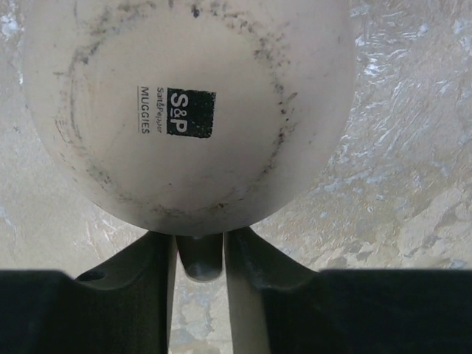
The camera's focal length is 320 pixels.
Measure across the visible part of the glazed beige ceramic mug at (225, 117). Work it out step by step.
Real size ≈ 8.6 cm
Edges: (33, 117), (346, 117)
Size in pixels = 346 - 33 = 313 px
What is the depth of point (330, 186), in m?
0.178
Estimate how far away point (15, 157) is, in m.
0.175
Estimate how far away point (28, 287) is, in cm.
3.3
